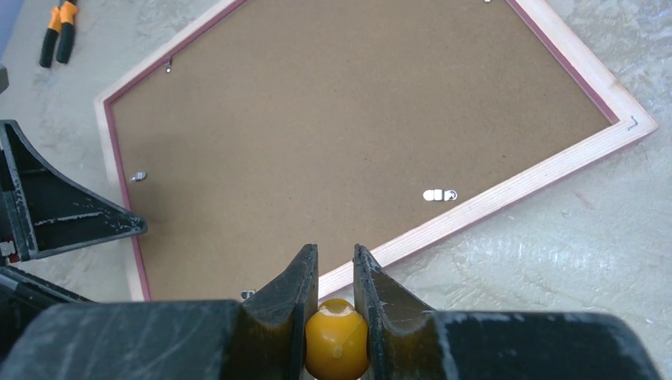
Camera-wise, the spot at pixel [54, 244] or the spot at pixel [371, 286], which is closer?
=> spot at pixel [371, 286]
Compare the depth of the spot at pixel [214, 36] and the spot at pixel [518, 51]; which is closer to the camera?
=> spot at pixel [518, 51]
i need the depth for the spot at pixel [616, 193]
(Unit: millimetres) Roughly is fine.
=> 229
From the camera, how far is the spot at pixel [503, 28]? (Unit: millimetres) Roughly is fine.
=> 273
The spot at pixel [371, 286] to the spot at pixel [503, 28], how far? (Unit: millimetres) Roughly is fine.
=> 267
